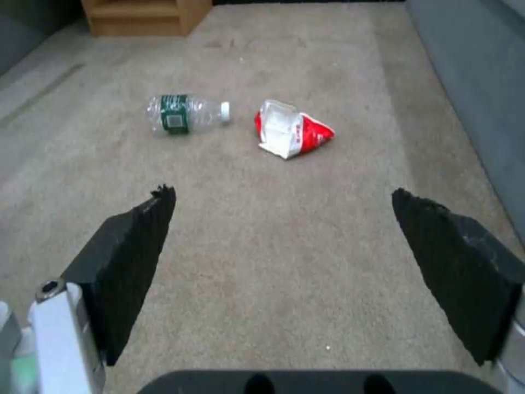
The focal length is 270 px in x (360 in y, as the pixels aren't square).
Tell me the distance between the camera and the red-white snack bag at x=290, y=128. 51.7 cm
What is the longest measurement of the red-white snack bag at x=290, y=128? 13.4 cm
